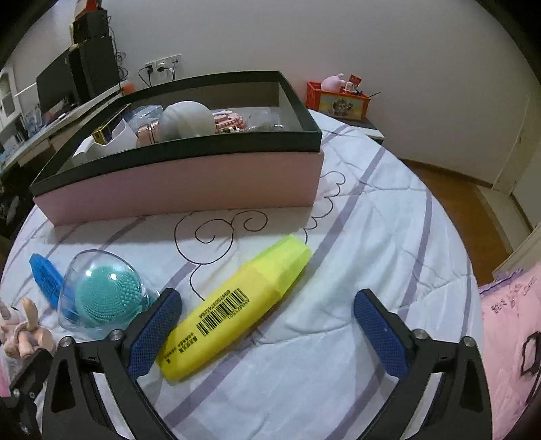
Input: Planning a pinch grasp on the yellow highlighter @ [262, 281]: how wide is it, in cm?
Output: Probably around 2.5 cm.
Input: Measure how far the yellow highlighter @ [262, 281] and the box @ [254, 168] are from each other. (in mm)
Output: About 67 mm.
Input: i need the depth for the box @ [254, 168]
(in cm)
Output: Maybe 12.2 cm.
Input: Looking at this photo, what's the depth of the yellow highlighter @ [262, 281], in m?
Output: 0.100 m.
